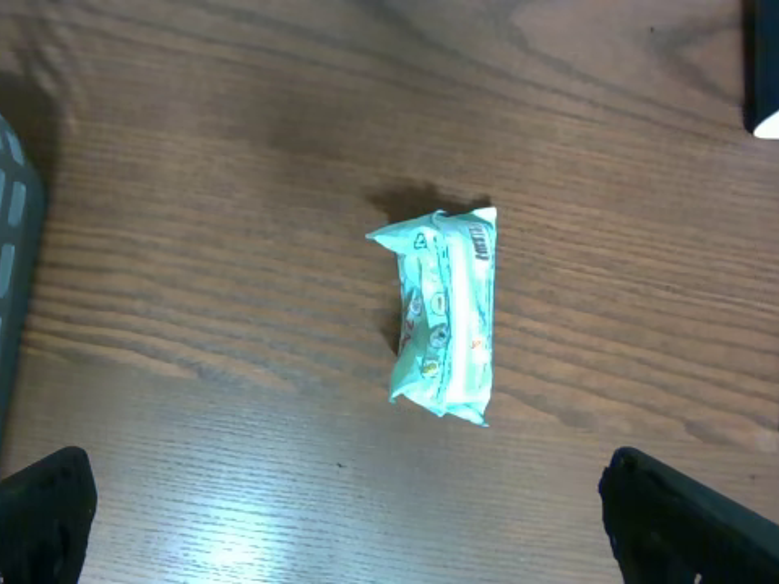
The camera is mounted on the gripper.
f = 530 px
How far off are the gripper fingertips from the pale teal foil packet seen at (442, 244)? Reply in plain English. Estimated at 0.205 m.
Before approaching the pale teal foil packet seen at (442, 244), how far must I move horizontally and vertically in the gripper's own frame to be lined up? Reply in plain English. Move 0.054 m to the right and 0.029 m down.
